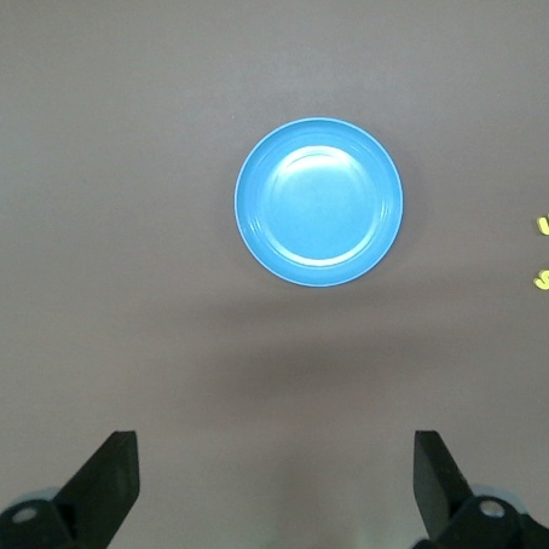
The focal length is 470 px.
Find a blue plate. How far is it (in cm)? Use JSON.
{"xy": [318, 203], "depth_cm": 56.9}
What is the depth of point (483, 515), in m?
0.10
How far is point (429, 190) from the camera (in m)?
0.57
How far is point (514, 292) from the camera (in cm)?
58.7
